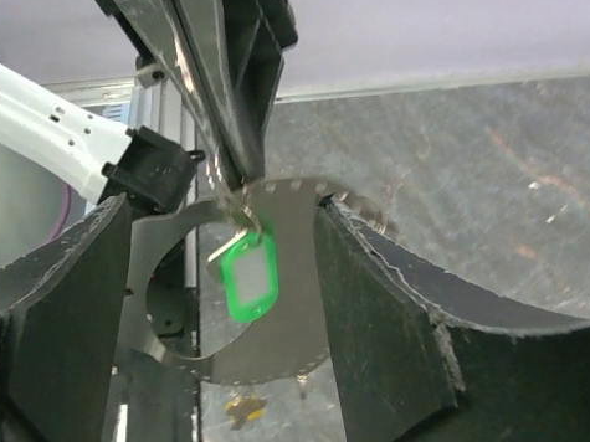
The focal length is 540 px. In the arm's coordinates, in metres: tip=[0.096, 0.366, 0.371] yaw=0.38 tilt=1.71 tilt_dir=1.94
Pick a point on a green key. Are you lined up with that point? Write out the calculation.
Green key: at (250, 258)
Where the gripper would land if it went straight down: (236, 338)
Gap right in the image ≈ 0.007 m
Gap up in the image ≈ 0.014 m
Image right, in the arm's axes = (cos(yaw), sin(yaw)) = (cos(0.38), sin(0.38)) = (0.929, 0.371)
Image up, in the arm's axes = (-sin(yaw), cos(yaw)) = (-0.371, 0.929)
Move = gap right × image right + gap up × image up = 0.007 × (0.929, 0.371) + 0.014 × (-0.371, 0.929) = (0.001, 0.016) m
Goal = tip + move = (0.096, 0.366) + (0.001, 0.016) = (0.097, 0.382) m
Length of the move = √(0.001² + 0.016²) = 0.016 m
Lined up (within 0.02 m)? 0.016 < 0.02, so yes
